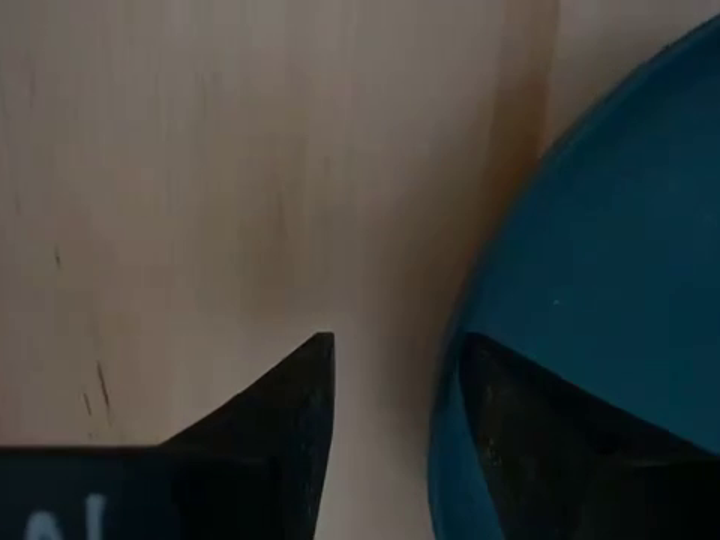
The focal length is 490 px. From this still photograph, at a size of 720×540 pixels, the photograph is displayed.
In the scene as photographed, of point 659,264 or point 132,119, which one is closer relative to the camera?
point 132,119

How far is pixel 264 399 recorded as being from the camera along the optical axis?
7.2cm

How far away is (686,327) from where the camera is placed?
0.134 metres

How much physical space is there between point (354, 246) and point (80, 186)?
0.199ft

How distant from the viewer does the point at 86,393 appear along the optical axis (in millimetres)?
112

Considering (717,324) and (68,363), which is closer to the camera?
(68,363)

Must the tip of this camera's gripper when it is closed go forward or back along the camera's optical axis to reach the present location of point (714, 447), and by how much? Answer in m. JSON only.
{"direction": "forward", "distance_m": 0.037}

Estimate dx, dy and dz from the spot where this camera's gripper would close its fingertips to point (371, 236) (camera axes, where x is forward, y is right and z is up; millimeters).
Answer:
(9, -7, 28)

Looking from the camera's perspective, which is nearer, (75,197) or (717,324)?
(75,197)

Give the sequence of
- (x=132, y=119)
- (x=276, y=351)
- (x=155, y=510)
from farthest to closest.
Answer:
(x=276, y=351) > (x=132, y=119) > (x=155, y=510)

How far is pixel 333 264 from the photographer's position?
0.387 ft

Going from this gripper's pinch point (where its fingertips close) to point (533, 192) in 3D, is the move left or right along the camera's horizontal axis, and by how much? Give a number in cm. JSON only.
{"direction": "right", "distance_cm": 3.1}

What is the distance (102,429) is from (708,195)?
0.533 feet

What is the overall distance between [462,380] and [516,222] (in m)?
0.041

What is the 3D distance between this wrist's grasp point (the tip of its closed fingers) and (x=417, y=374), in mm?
24

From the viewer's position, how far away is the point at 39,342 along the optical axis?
0.350 feet

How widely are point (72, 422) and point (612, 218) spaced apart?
140mm

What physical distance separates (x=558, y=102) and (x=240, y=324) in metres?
0.095

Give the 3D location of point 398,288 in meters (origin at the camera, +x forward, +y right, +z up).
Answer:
(0.123, 0.010, -0.005)

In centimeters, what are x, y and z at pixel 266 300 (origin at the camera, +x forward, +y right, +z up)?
(11.6, -2.2, -0.7)

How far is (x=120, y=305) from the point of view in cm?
10.9

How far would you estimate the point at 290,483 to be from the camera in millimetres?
65

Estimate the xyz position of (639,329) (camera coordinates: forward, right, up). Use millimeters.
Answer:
(131, 76, -16)

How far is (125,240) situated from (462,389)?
0.080 m

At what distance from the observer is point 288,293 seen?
0.384 ft

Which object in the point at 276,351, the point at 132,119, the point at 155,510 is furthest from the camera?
the point at 276,351

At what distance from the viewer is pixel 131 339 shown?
0.365 feet
